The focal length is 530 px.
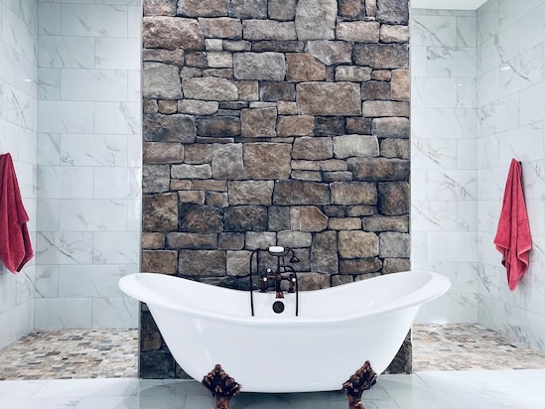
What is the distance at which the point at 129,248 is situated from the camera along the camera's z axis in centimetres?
318

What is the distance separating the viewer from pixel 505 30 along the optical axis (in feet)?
12.5

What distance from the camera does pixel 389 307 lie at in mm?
2263

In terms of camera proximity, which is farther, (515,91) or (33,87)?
(515,91)

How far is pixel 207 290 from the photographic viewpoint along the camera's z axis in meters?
2.96

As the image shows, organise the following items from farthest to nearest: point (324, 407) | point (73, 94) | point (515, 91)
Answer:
point (515, 91)
point (73, 94)
point (324, 407)

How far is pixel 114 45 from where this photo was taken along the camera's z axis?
3.19m

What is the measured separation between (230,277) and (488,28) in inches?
103

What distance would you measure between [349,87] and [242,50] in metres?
0.68

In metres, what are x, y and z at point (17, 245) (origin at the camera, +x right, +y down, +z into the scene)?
(-1.55, 0.25, 3.18)

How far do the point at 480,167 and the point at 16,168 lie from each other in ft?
10.5

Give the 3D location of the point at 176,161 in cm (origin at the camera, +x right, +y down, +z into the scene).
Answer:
(-57, -25, 310)

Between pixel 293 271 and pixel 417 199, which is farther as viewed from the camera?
pixel 417 199

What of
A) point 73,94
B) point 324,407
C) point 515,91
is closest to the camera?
point 324,407

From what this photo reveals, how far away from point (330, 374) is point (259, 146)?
1.39 metres

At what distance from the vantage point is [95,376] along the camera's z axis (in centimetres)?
303

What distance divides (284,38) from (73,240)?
1748 mm

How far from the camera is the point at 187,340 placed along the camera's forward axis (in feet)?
7.66

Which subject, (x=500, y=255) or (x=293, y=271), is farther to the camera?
(x=500, y=255)

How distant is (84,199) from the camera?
3.12 metres

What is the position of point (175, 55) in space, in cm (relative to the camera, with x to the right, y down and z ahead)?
(-57, -88, 309)

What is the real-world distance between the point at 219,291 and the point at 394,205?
1.17 metres

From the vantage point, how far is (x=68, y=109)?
311 centimetres
